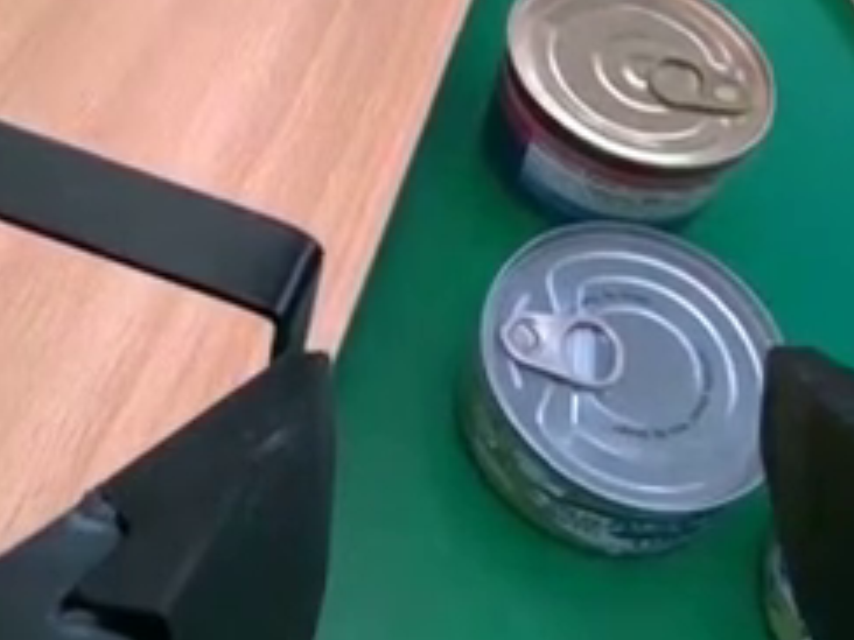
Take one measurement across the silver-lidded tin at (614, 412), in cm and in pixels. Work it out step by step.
Real size ≈ 9.0 cm
Edges: (601, 549), (633, 229)
Apparent size = √((633 - 601)² + (549 - 229)²) = 322 px
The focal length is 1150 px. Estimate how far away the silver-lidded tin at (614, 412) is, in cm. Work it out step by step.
Distance from the camera = focal length × real size / apparent size = 1150 × 9.0 / 322 = 32.1 cm
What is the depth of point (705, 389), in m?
0.300
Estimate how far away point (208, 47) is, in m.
0.317
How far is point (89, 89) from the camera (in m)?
0.300
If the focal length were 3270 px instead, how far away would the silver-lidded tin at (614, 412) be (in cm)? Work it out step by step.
Distance from the camera = focal length × real size / apparent size = 3270 × 9.0 / 322 = 91.4 cm
